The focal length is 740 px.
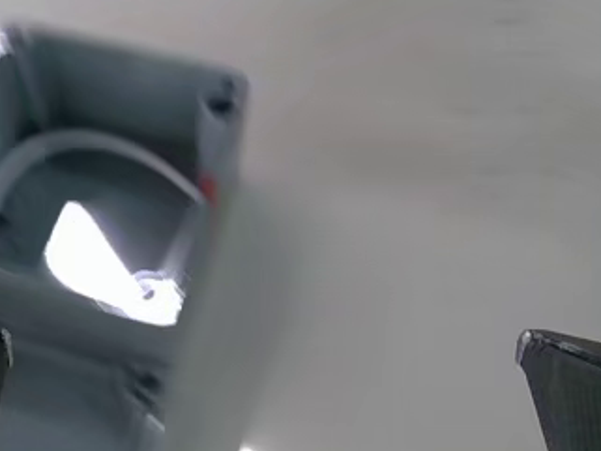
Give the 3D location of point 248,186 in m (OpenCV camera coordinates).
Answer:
(-0.017, -0.012, 0.228)

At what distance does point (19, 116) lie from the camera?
208 millimetres

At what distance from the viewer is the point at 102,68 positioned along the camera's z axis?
0.202 meters

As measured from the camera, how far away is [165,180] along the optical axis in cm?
22.1

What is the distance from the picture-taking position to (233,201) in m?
0.224

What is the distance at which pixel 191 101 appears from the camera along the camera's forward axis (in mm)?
204

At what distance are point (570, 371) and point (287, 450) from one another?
0.351 feet

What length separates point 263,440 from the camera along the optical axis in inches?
7.38

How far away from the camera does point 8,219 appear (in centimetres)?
20.2

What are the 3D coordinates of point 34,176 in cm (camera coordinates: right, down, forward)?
(-7.8, -1.5, 21.0)

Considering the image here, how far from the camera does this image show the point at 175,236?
8.41 inches

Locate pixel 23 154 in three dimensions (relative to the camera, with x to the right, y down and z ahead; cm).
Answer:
(-8.1, -2.1, 21.0)

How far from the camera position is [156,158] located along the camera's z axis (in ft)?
0.725
